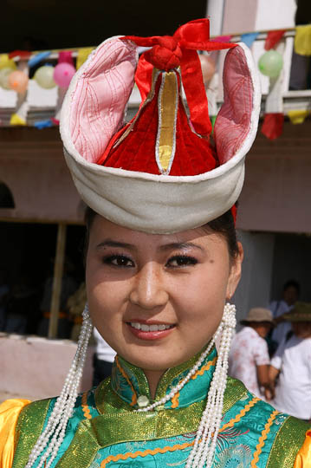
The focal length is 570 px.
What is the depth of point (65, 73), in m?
6.246
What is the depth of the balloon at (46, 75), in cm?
645.7
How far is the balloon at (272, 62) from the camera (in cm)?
552.7
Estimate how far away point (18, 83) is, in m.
6.824
